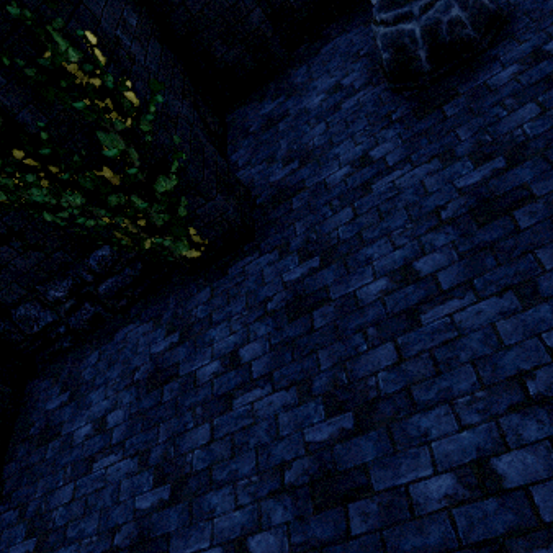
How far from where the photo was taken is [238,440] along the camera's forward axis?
3.61 meters

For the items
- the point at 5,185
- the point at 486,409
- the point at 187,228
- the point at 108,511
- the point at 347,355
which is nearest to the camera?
the point at 486,409

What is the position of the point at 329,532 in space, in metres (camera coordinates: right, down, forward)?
(0.29, 1.44, 2.83)

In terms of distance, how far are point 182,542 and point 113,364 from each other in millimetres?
2240

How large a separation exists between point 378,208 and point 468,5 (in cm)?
192

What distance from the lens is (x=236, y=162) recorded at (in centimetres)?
621

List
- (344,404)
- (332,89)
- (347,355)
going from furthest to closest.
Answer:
(332,89) → (347,355) → (344,404)

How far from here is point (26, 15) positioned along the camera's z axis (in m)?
3.49

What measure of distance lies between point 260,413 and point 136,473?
47.3 inches

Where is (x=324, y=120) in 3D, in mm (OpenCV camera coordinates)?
(486, -1594, 5624)

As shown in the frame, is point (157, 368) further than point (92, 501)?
Yes

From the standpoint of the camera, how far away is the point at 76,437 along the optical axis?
4.73m

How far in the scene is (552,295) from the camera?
2992mm

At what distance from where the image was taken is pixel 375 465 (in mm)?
2930

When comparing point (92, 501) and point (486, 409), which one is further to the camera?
point (92, 501)

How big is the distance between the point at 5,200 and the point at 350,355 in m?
3.41

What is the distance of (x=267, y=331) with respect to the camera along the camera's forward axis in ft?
13.6

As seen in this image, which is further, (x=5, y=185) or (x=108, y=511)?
(x=5, y=185)

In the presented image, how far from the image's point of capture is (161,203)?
452 centimetres

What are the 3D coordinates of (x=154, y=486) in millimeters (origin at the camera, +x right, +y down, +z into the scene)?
(-922, 1593, 3783)

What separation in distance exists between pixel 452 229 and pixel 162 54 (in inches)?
162

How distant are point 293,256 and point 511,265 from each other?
5.93ft

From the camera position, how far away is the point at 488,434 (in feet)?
8.85
